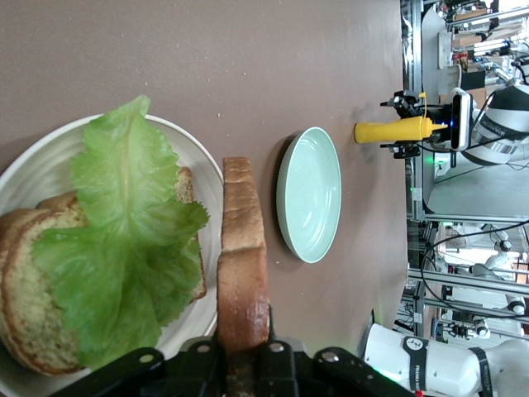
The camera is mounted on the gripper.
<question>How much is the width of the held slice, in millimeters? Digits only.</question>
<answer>20</answer>
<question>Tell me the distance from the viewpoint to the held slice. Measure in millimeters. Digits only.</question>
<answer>129</answer>
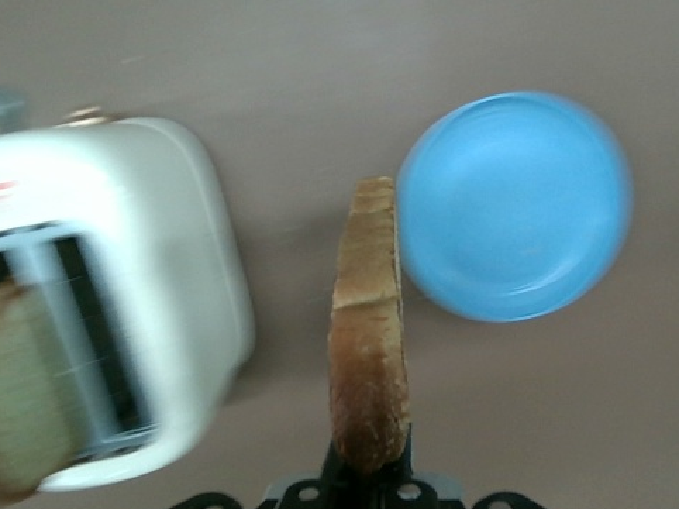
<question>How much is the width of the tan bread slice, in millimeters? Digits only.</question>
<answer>17</answer>
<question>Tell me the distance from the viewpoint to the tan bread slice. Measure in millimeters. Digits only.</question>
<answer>126</answer>
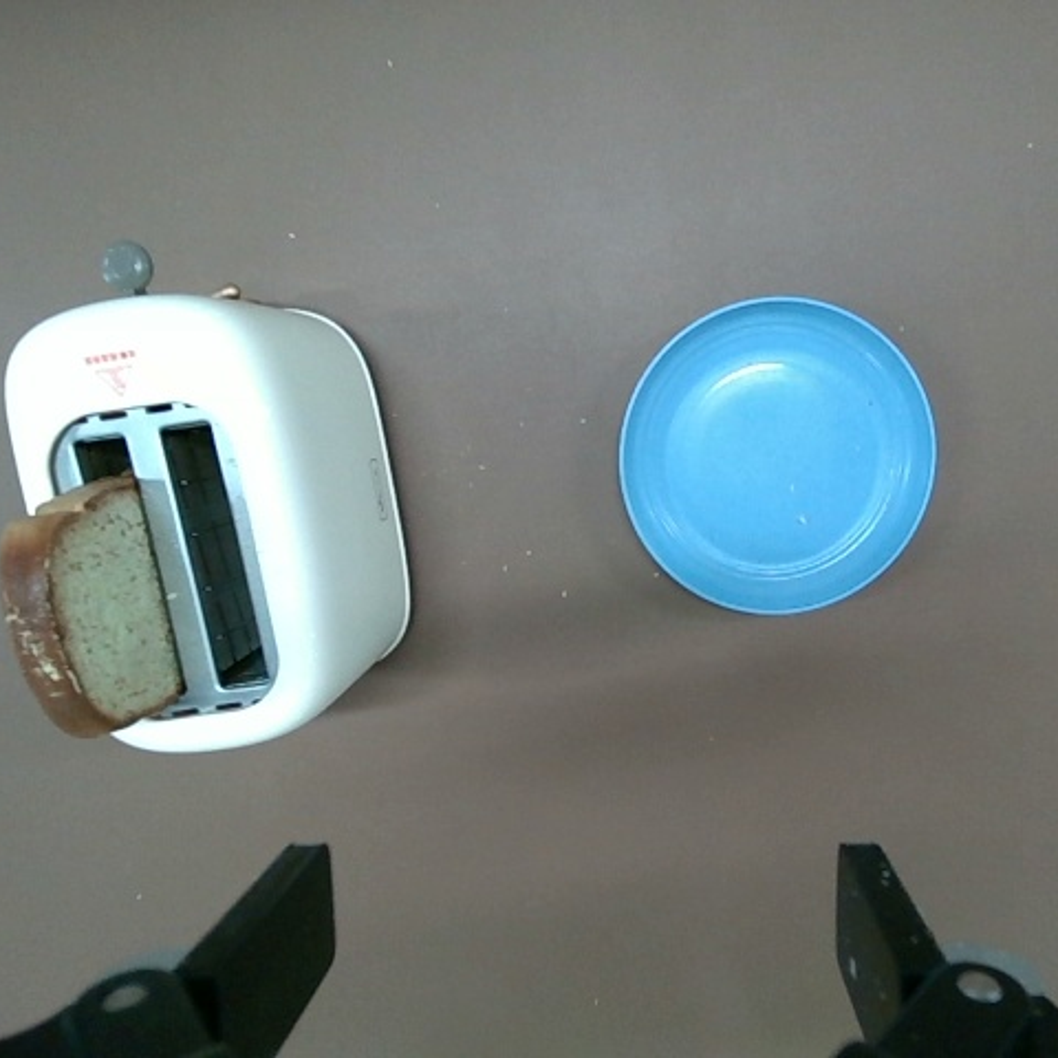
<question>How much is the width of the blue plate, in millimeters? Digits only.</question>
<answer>201</answer>
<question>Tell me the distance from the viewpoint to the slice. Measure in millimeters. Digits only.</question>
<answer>360</answer>
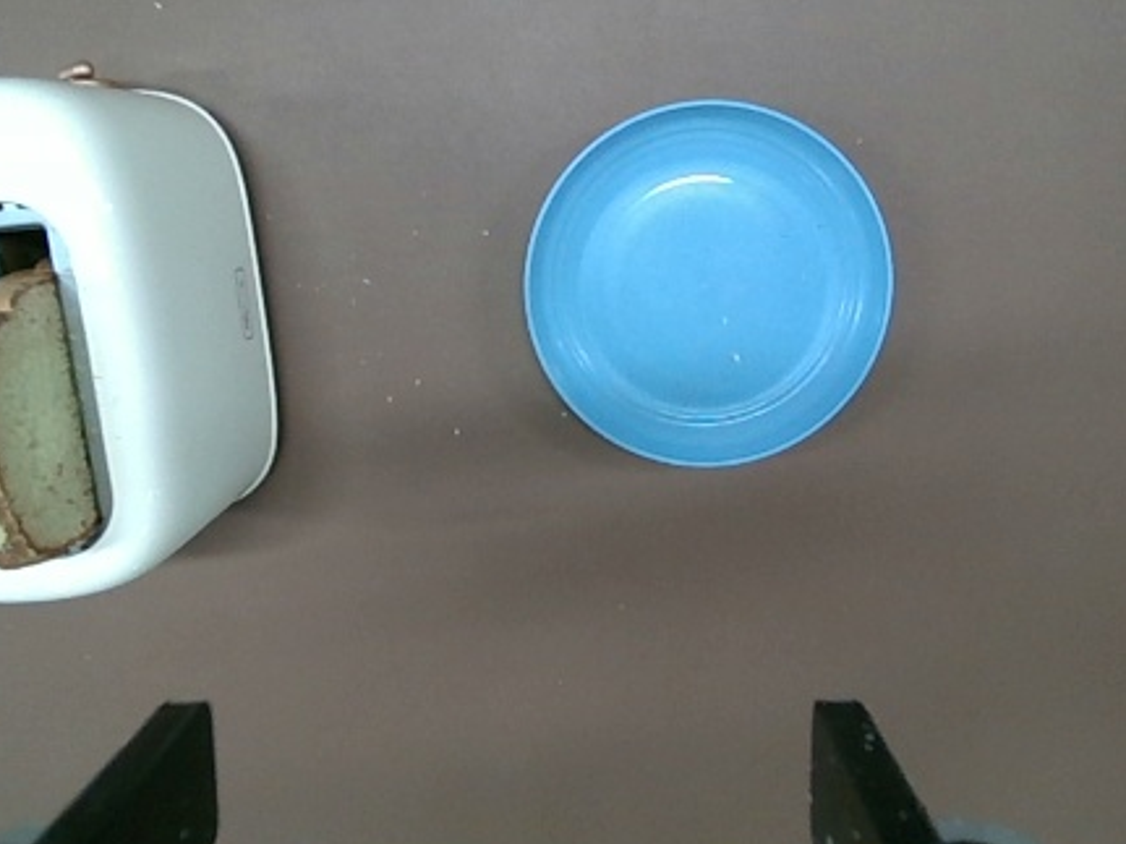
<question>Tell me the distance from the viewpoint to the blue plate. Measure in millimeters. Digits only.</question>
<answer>563</answer>
